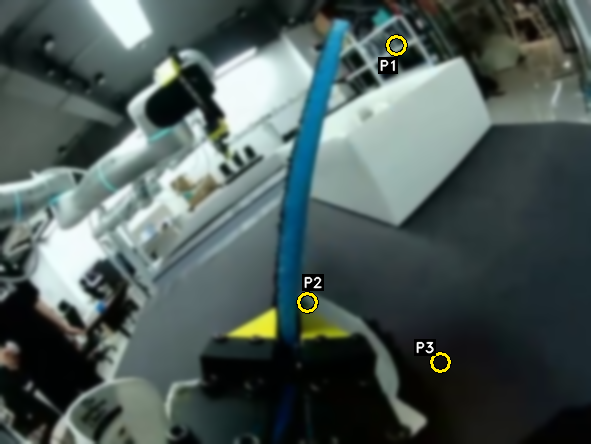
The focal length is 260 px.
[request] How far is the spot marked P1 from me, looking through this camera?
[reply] around 258.8 cm
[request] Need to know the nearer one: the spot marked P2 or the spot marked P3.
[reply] the spot marked P2
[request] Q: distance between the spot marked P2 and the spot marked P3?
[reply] around 12.8 cm
